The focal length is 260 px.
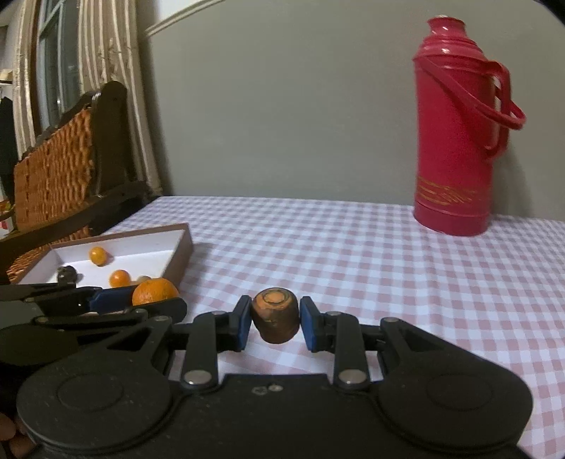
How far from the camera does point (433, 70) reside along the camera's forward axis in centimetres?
26.9

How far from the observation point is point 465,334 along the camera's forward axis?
0.194 metres

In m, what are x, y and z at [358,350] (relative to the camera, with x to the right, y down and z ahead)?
(0.024, 0.033, 0.070)

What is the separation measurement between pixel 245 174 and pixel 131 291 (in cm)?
50.6

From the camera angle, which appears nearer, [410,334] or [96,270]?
[410,334]

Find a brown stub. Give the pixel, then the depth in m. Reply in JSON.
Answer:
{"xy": [275, 320], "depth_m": 0.131}

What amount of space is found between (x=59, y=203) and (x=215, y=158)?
64.8 centimetres

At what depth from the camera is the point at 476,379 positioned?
4.5cm

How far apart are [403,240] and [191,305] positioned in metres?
0.313

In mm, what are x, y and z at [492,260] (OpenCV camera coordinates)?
(311, 31, 283)

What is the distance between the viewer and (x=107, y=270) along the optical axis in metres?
0.374

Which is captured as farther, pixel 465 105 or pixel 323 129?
pixel 323 129

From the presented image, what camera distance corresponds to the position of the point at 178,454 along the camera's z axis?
32 millimetres

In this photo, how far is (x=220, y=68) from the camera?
0.540 meters

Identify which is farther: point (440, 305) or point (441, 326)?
point (440, 305)

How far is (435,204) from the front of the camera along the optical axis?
0.369 meters

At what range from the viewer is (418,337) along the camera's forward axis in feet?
0.244

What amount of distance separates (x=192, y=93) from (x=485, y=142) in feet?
2.194
